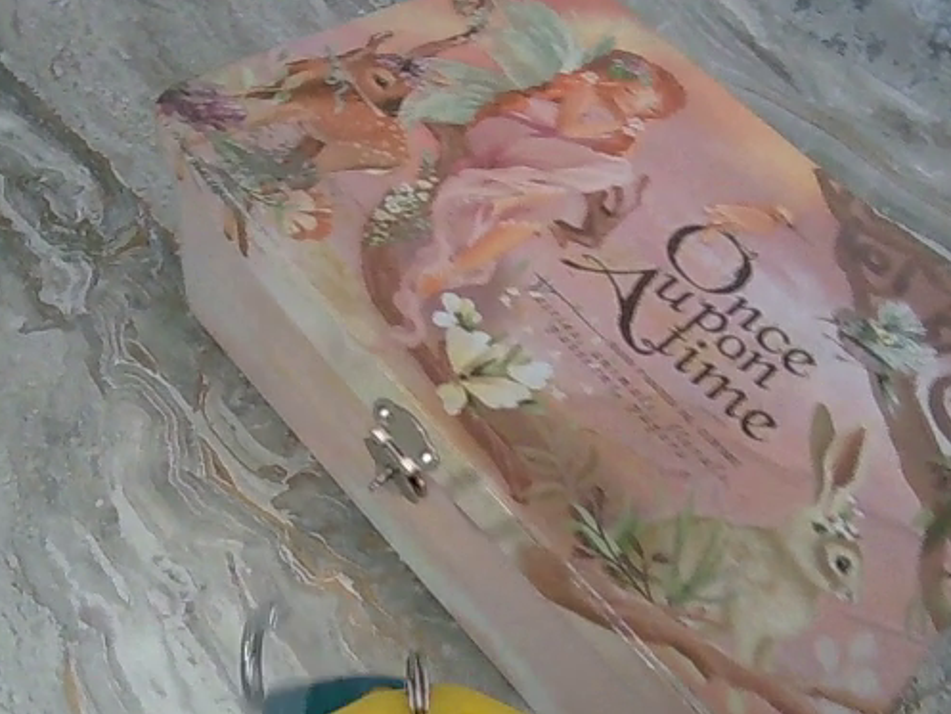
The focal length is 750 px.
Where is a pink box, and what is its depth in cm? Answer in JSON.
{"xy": [678, 412], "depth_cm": 19.6}
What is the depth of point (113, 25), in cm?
34.0
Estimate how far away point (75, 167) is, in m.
0.301
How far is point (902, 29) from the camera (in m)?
0.445
